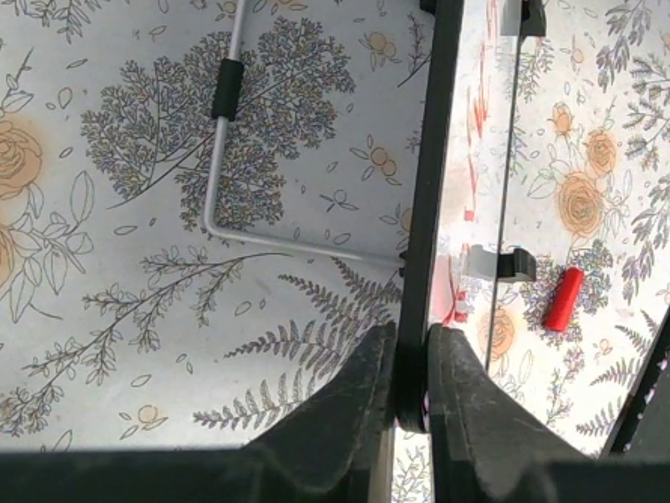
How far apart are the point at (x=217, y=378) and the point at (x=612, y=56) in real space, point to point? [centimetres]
Close to 32.9 cm.
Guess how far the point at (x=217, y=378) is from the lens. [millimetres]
I'd estimate 293 mm.
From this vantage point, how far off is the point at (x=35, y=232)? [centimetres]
Somewhere near 26.9 cm.
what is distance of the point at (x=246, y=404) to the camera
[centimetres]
Looks like 29.7 cm.
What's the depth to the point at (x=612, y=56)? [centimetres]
The depth is 41.9 cm.
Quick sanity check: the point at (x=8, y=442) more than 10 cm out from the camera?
Yes
